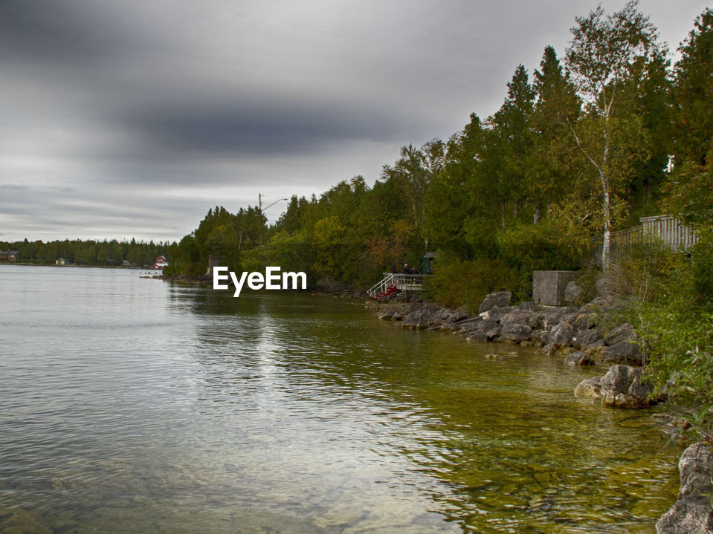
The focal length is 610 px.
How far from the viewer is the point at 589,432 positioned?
11.7 meters

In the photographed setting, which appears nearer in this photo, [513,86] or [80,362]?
[80,362]

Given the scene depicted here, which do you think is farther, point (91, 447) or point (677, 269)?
point (677, 269)

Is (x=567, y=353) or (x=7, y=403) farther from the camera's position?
(x=567, y=353)

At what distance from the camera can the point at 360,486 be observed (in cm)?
869

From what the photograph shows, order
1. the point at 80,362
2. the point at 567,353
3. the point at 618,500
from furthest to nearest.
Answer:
the point at 567,353, the point at 80,362, the point at 618,500

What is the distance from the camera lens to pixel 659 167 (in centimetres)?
4689

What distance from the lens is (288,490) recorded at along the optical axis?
332 inches

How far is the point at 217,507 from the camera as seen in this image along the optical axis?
25.3ft

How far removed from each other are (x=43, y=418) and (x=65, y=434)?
1480 mm

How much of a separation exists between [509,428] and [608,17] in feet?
103

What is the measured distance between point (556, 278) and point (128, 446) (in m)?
27.3

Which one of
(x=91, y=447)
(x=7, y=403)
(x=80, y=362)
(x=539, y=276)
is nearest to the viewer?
(x=91, y=447)

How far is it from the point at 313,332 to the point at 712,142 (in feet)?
69.9

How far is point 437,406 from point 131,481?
24.7 ft

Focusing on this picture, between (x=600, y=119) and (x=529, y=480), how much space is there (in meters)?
30.5

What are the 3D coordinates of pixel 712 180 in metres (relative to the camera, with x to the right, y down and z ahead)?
(11.49, -2.78, 20.10)

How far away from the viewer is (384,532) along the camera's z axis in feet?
23.5

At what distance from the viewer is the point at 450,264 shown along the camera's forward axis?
5130cm

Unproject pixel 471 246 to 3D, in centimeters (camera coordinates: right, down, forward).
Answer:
(958, -172, 5099)

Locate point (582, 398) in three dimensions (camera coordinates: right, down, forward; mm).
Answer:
(5515, 3222, 14974)

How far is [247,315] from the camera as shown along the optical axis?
143ft

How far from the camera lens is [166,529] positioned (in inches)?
276
